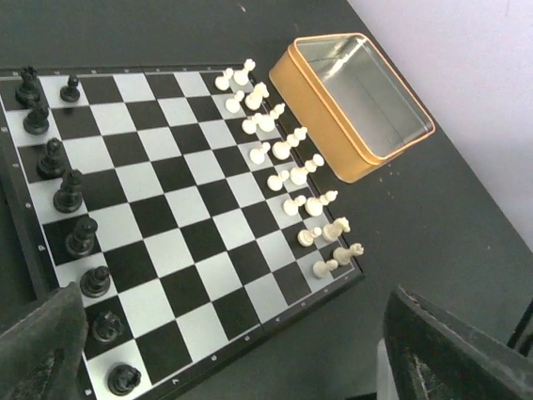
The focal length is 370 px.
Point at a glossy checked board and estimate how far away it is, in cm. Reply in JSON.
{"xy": [204, 255], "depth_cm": 29.7}
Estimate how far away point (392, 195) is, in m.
0.485
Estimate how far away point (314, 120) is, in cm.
44.6
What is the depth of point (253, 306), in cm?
29.6
